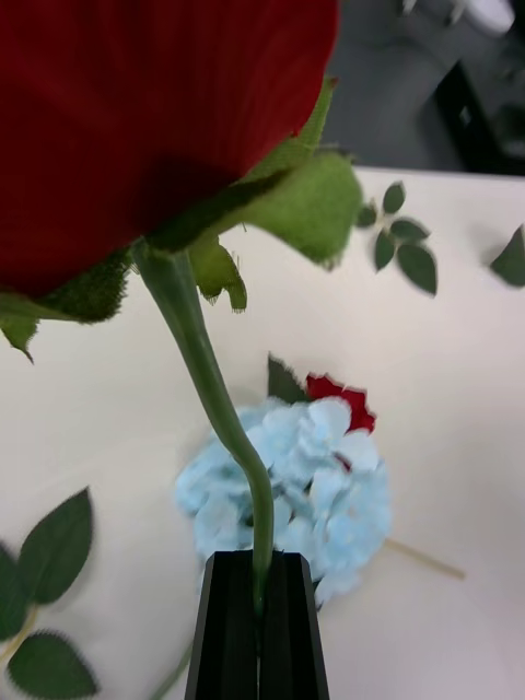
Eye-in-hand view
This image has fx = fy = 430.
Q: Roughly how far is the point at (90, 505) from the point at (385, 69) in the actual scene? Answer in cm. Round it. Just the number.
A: 257
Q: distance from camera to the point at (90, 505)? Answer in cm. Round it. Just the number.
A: 31
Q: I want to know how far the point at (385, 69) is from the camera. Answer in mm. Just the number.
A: 2193
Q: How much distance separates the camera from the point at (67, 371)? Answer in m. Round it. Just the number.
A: 0.34
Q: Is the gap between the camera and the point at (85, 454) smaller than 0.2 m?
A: Nope.
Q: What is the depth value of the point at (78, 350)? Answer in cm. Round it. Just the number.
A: 35
